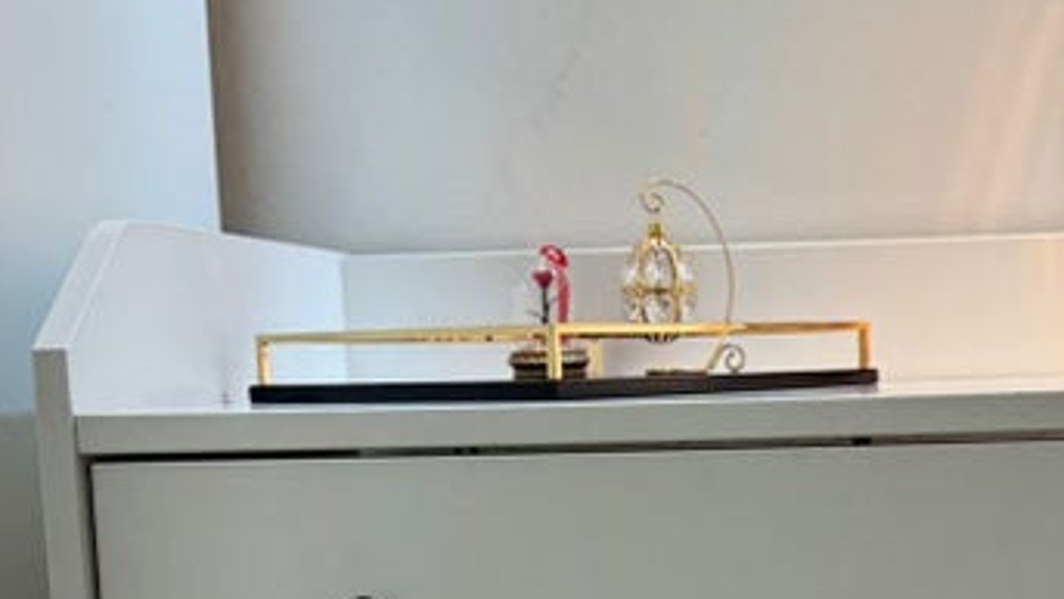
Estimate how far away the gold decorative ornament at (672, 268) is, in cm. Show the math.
Edge pixels: (662, 180), (681, 374)
Physical size ≈ 12.9 cm
Apparent size = √((681 − 662)² + (374 − 180)²) = 195 px
Focal length ≈ 2160 px
Depth = focal length × physical size ÷ apparent size = 2160 × 12.9 ÷ 195 = 142.9 cm
